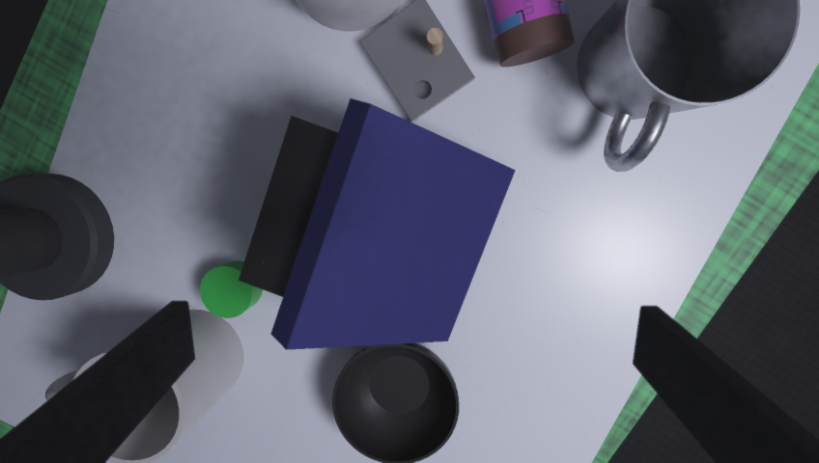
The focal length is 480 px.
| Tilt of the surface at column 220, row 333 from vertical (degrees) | 0 |
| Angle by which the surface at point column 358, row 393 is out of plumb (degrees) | 51 |
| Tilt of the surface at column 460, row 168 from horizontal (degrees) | 49 |
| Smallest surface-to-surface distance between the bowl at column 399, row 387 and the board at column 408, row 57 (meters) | 0.15 |
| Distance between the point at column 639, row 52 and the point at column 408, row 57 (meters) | 0.15 |
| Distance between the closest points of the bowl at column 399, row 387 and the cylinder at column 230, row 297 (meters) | 0.08 |
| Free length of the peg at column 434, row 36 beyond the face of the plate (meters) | 0.03 |
